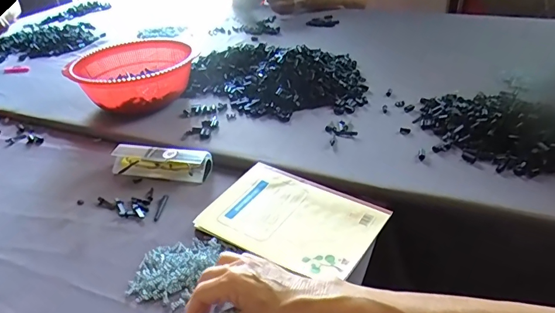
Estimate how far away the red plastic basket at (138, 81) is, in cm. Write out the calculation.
Edges: (62, 75), (198, 52)
Real size ≈ 27.1 cm
Apparent size = √((198 − 62)² + (75 − 52)²) = 138 px
Focal length ≈ 430 px
Distance from the camera = focal length × real size ÷ apparent size = 430 × 27.1 ÷ 138 = 84.4 cm
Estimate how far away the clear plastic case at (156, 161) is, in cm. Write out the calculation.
Edges: (111, 154), (213, 163)
Real size ≈ 15.7 cm
Apparent size = √((213 − 111)² + (163 − 154)²) = 102 px
Distance from the camera = focal length × real size ÷ apparent size = 430 × 15.7 ÷ 102 = 66.2 cm
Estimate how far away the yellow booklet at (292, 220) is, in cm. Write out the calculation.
Edges: (219, 196), (367, 251)
Real size ≈ 19.6 cm
Apparent size = √((367 − 219)² + (251 − 196)²) = 158 px
Distance from the camera = focal length × real size ÷ apparent size = 430 × 19.6 ÷ 158 = 53.3 cm
